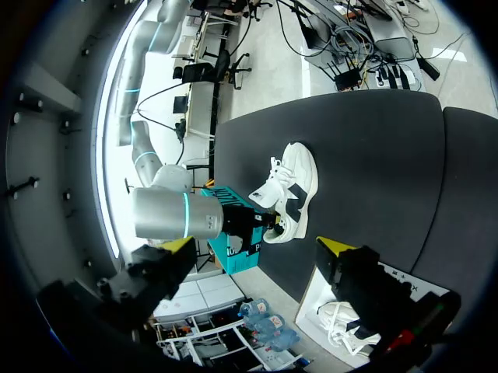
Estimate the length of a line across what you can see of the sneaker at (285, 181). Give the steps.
Real span: about 28.4 cm
Edge pixels: (270, 242), (296, 142)
Span in pixels = sqrt((296 - 270)^2 + (242 - 142)^2) = 103 px
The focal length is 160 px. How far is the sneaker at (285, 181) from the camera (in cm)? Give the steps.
Depth = focal length * real span / span in pixels = 160 * 28.4 / 103 = 44.1 cm
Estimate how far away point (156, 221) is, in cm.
24.0
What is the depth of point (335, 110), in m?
0.346
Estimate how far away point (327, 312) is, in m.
0.307
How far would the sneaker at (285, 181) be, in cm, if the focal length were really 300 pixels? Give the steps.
Depth = focal length * real span / span in pixels = 300 * 28.4 / 103 = 82.7 cm
